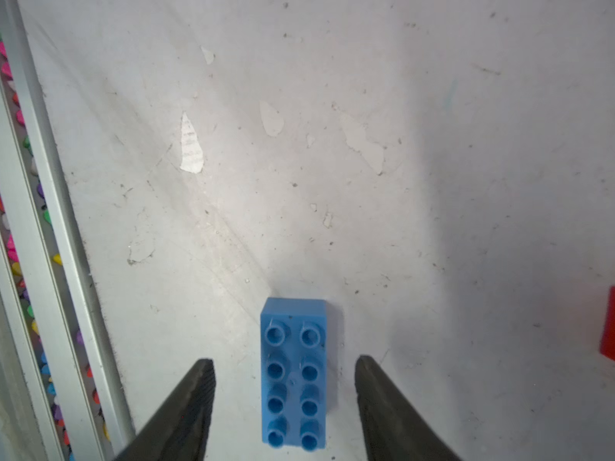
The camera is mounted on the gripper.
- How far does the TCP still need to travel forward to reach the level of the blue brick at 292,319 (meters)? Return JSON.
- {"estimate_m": 0.029}
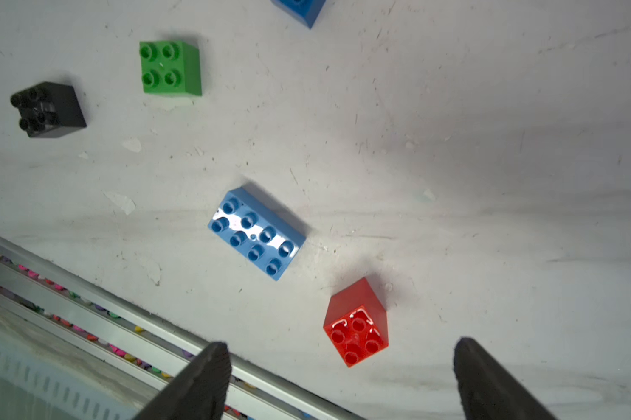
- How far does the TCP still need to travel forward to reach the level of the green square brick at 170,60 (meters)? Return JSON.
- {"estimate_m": 0.147}
